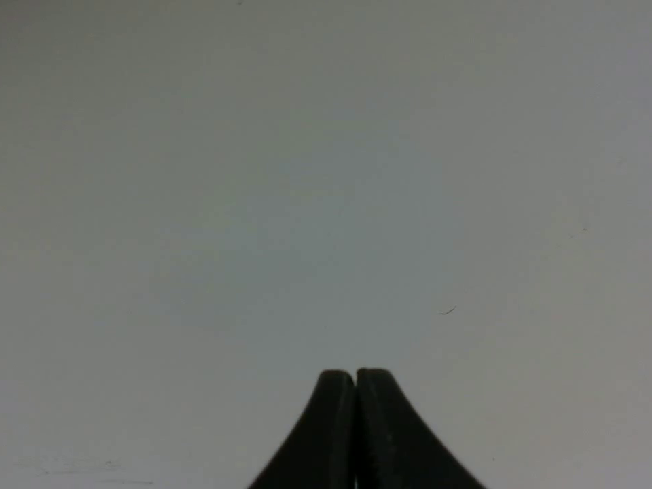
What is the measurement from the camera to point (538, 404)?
2.494 ft

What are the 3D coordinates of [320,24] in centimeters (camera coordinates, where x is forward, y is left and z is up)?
(88.7, 0.8, 31.4)

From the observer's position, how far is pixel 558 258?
77.3 cm

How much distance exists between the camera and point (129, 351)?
93.3 cm

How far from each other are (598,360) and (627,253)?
13.7cm

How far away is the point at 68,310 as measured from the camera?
94.9 centimetres

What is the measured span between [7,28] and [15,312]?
0.460m

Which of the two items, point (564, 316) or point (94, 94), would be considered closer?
point (564, 316)

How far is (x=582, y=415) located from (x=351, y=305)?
319mm

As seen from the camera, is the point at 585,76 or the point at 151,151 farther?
the point at 151,151

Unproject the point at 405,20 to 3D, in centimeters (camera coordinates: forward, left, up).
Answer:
(86.0, -11.1, 31.0)

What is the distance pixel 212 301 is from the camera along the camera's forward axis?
89.9 centimetres

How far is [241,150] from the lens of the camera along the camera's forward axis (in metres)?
0.894

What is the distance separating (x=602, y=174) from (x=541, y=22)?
0.220 metres

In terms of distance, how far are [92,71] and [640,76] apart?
0.784m

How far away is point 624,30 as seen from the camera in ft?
2.621

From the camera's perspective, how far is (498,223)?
796 millimetres

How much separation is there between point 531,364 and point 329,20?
54.5cm

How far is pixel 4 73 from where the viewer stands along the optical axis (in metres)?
1.008

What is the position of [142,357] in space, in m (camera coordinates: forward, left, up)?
(0.929, 0.276, -0.170)
